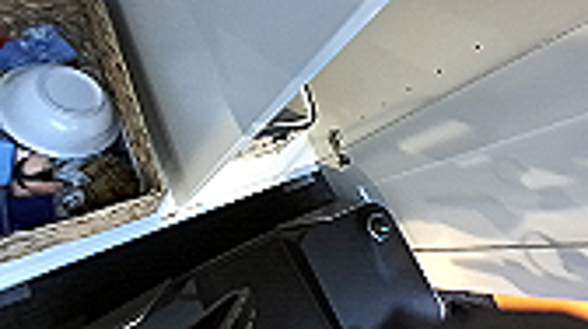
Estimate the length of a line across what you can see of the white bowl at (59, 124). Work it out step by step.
True size ≈ 14.9 cm
Edges: (59, 68), (59, 155)
Size in the image = 155 − 68 = 87 px
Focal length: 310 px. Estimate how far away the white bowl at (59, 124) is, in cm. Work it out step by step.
Depth = focal length × true size / size in the image = 310 × 14.9 / 87 = 53.1 cm
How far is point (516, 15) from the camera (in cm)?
40.9
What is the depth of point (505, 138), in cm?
48.2
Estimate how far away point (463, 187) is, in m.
0.573
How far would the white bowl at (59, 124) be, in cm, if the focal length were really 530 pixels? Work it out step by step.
Depth = focal length × true size / size in the image = 530 × 14.9 / 87 = 90.8 cm
